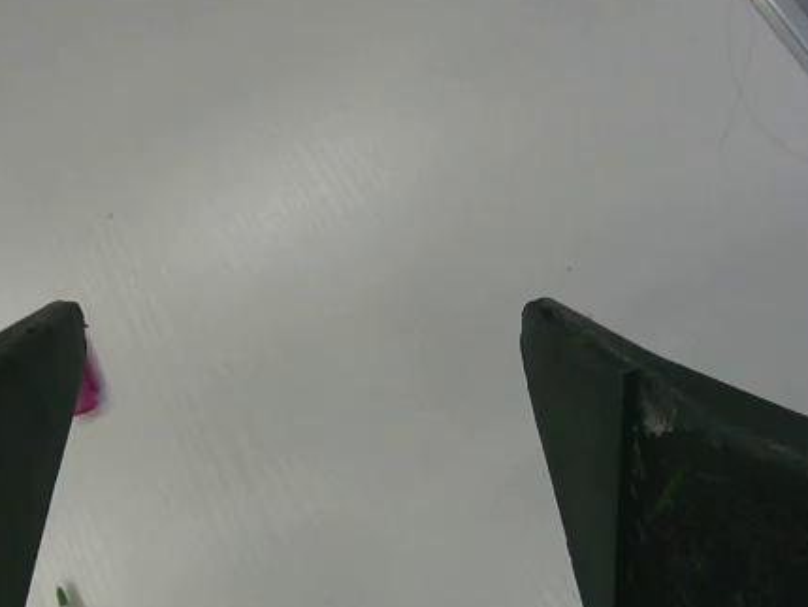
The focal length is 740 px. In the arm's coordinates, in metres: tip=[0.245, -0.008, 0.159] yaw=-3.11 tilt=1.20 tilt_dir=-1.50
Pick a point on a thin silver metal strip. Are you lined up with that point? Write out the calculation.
Thin silver metal strip: pixel (776, 6)
Where the gripper would land, going straight down: (340, 390)
Offset right in the picture ≈ 0.196 m
Offset up in the picture ≈ 0.165 m
Picture right, in the arm's axes = (cos(yaw), sin(yaw)) = (cos(-3.11), sin(-3.11)) = (-1.000, -0.032)
Picture up, in the arm's axes = (-sin(yaw), cos(yaw)) = (0.032, -1.000)
Move = offset right × picture right + offset up × picture up = 0.196 × (-1.000, -0.032) + 0.165 × (0.032, -1.000) = (-0.191, -0.171) m
Target = tip + move = (0.245, -0.008) + (-0.191, -0.171) = (0.054, -0.179) m
Length of the move = √((-0.191)² + (-0.171)²) = 0.256 m
Lined up (within 0.02 m)? 0.256 ≥ 0.02, so no
